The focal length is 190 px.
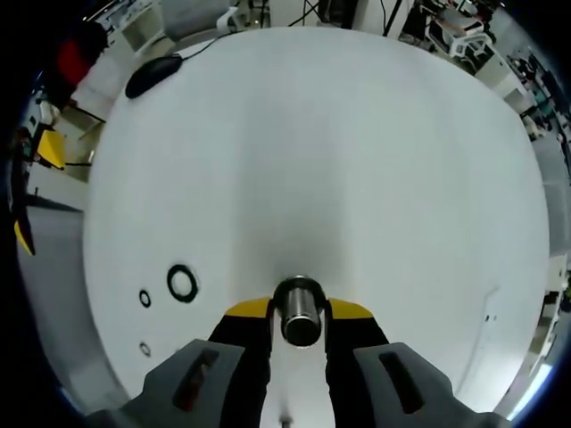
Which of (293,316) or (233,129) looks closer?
(293,316)

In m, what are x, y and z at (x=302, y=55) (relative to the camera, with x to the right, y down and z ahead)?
(0.013, -0.208, 0.175)

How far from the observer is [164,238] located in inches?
5.77

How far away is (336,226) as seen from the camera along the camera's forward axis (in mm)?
147

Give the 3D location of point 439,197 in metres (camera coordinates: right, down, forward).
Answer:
(0.149, -0.021, 0.150)

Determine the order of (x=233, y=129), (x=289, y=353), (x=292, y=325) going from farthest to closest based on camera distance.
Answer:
(x=233, y=129) > (x=289, y=353) > (x=292, y=325)

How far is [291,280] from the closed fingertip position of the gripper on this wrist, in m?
0.019

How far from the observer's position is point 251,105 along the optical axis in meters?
0.163

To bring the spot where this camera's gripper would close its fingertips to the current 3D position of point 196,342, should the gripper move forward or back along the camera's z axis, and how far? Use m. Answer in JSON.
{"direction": "back", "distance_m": 0.070}

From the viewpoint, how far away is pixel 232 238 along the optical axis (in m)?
0.146

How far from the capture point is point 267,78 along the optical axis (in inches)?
6.65

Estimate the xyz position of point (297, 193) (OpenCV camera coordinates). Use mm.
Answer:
(4, -20, 151)

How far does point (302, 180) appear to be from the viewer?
15.2cm

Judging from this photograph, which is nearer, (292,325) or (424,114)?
(292,325)

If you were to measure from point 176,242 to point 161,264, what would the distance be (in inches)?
1.17

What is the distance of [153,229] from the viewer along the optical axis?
14.8 centimetres

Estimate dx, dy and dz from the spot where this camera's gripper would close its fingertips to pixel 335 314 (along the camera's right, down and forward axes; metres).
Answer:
(0.018, -0.013, -0.040)

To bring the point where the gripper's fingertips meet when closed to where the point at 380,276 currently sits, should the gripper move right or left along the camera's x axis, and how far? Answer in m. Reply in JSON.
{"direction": "right", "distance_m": 0.069}

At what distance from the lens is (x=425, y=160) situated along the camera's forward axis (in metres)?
0.155

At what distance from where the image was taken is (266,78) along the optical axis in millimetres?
169

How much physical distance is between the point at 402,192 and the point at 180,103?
26.1 cm

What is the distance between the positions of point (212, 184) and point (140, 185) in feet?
0.313

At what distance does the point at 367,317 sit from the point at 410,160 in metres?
0.153

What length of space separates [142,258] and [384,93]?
0.319m

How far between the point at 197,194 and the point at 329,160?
0.119 m

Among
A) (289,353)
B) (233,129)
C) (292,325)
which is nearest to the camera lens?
(292,325)
